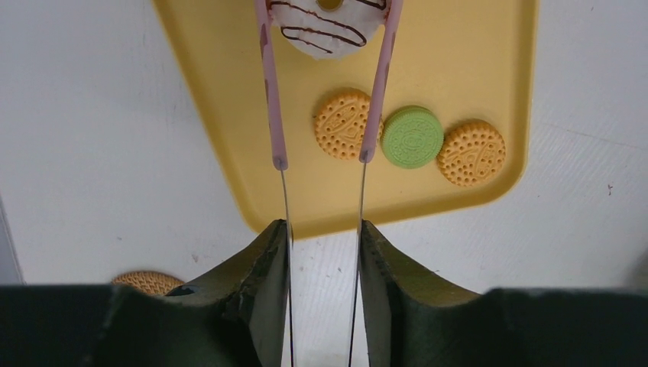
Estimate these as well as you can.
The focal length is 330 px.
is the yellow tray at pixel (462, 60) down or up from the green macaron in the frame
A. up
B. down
A.
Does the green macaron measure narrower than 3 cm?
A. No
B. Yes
A.
